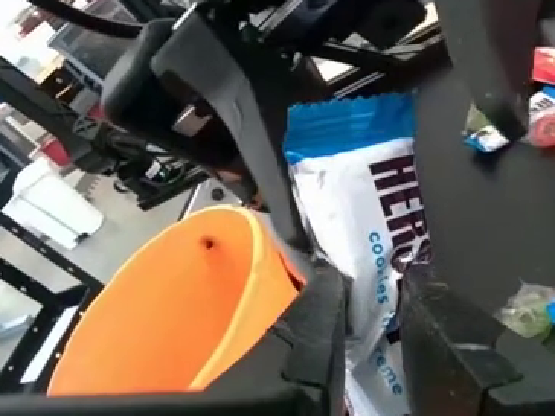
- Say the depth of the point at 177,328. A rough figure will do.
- 0.40 metres
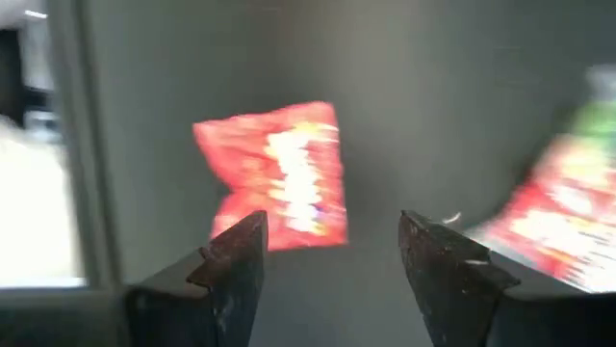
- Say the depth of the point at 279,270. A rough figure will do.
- 0.19 metres
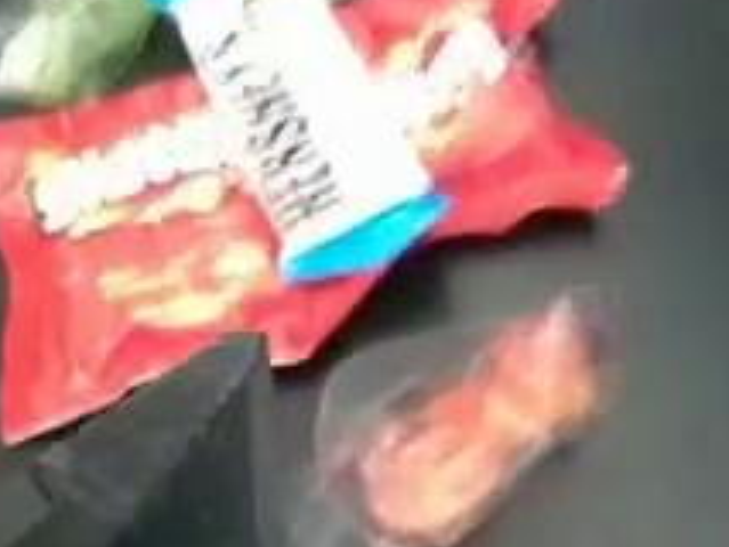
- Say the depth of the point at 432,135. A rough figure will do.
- 0.22 metres
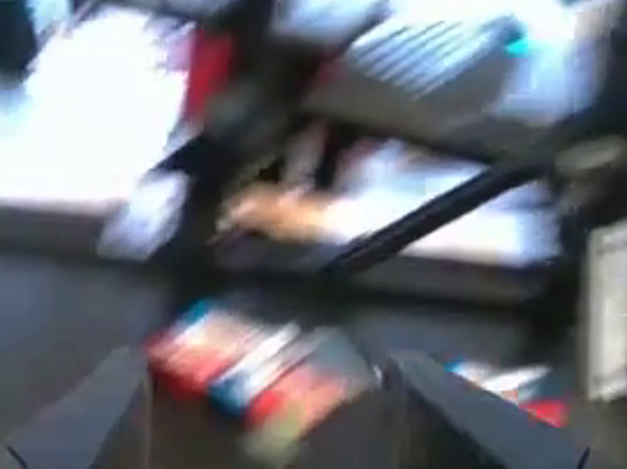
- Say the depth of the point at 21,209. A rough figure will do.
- 0.72 metres
